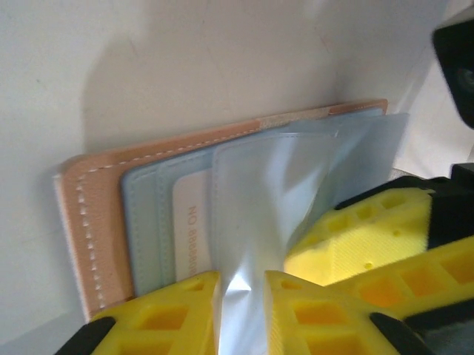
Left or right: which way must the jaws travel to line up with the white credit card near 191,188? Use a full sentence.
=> From the hand's current position, the white credit card near 191,188 is to the left.
